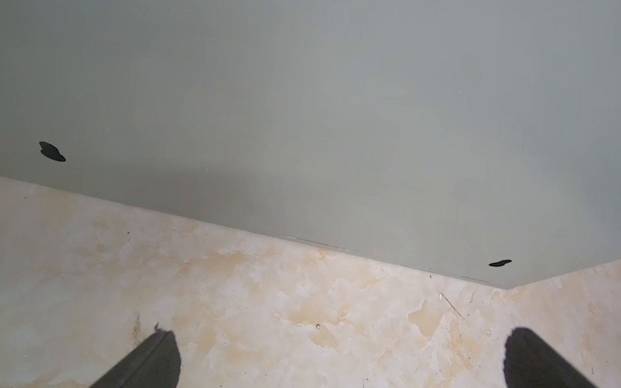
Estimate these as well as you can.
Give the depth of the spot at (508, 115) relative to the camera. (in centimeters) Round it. 16
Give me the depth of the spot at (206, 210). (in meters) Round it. 0.30
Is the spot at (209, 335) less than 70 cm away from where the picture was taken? Yes
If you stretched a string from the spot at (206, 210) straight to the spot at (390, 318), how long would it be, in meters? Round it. 0.20
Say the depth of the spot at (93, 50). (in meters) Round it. 0.16
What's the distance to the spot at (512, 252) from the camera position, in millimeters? 305
